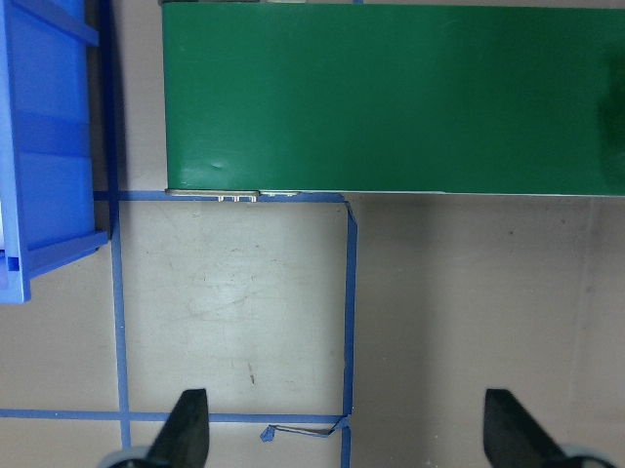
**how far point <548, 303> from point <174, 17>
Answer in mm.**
443

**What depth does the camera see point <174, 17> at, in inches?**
14.2

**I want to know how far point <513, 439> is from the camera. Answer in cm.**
12.3

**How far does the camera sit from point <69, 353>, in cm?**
47.9

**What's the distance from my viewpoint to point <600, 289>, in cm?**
46.6

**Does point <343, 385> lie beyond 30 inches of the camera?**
no

